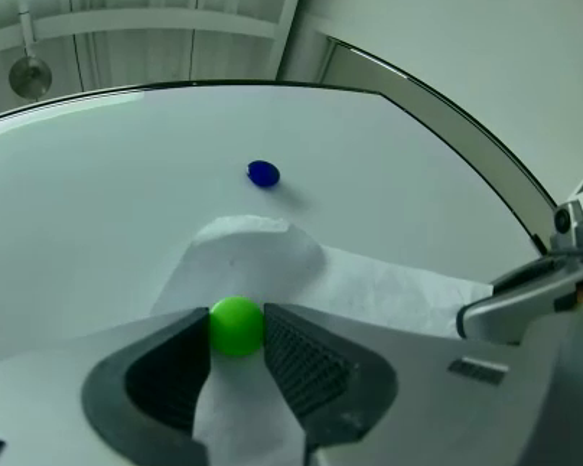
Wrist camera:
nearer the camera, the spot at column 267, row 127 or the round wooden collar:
not in frame
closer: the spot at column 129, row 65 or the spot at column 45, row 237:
spot at column 45, row 237
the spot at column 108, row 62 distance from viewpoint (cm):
71.3
